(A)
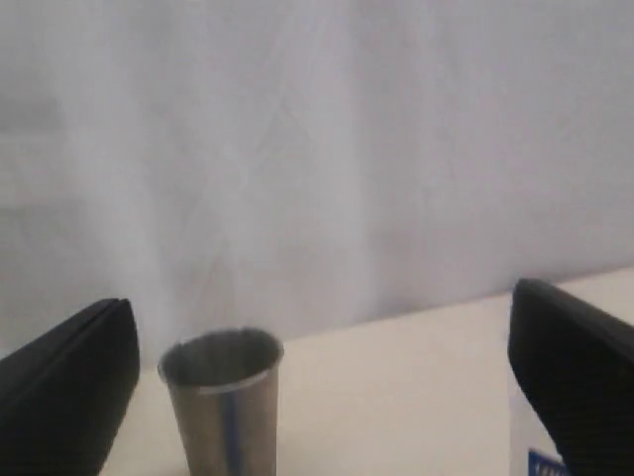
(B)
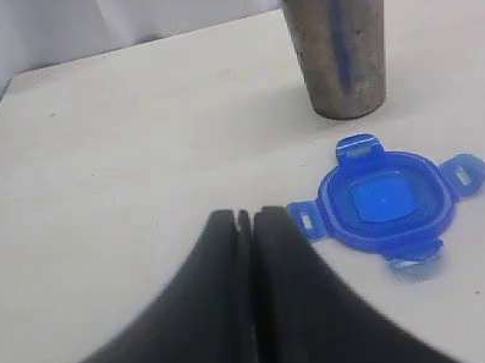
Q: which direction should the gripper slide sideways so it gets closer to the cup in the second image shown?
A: Right.
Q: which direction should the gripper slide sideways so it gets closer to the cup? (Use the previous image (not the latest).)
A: Left.
